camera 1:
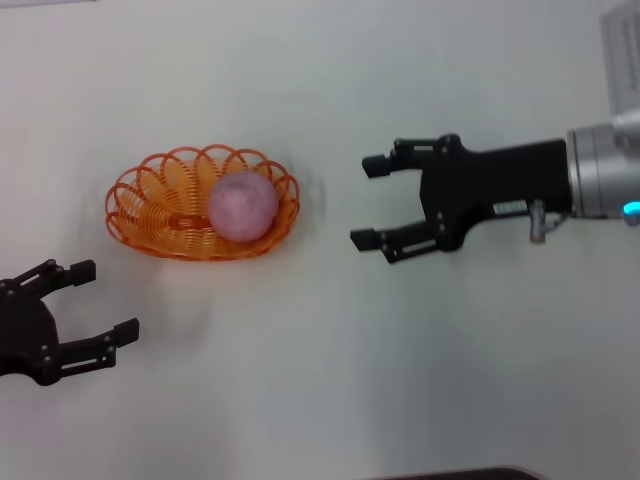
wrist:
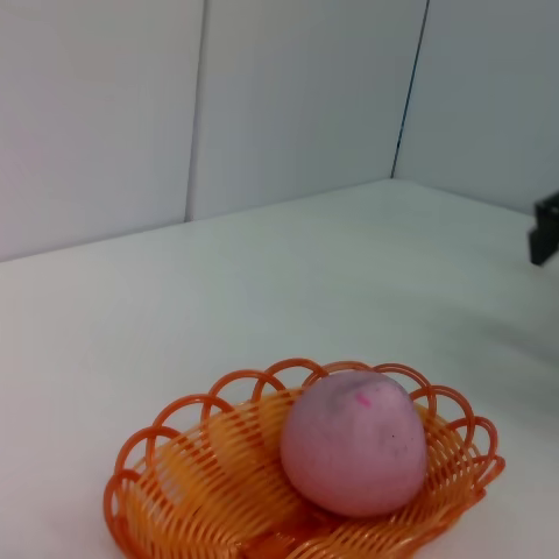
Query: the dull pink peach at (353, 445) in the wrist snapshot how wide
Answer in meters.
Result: Around 0.061 metres, I'd say.
